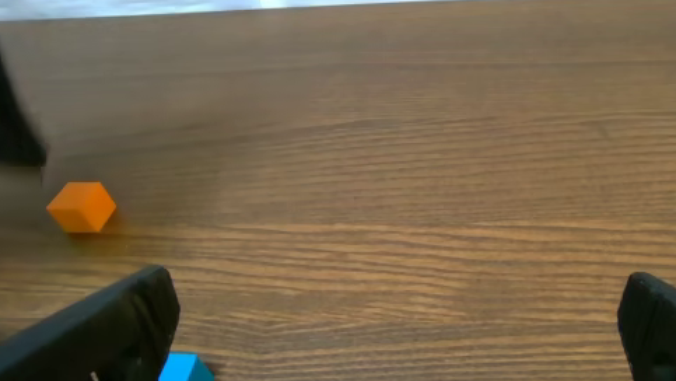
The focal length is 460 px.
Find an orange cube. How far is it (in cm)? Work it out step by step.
Location: (83, 206)
Edges: (62, 229), (104, 186)
Apparent size = √((104 - 62)² + (229 - 186)²) = 60 px
Physical size ≈ 4.1 cm
Depth = focal length · physical size / apparent size = 460 · 4.1 / 60 = 31.4 cm
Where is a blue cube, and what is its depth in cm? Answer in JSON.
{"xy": [179, 378], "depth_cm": 21.7}
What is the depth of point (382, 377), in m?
0.24
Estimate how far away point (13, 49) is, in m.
0.59
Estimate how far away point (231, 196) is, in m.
0.35
